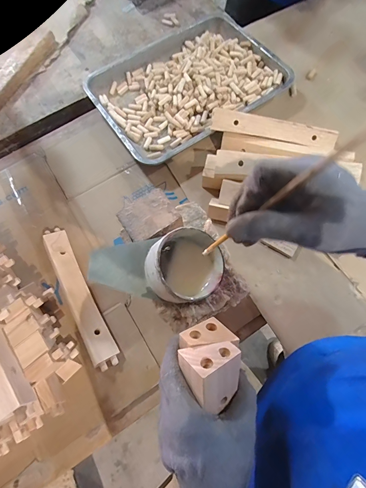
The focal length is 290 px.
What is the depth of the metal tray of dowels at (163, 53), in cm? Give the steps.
Edge pixels: (113, 131), (262, 44)
Actual size ≈ 39.3 cm
Size in the image = √((262 - 113)² + (131 - 44)²) = 173 px
Depth = focal length × actual size / size in the image = 290 × 39.3 / 173 = 65.9 cm
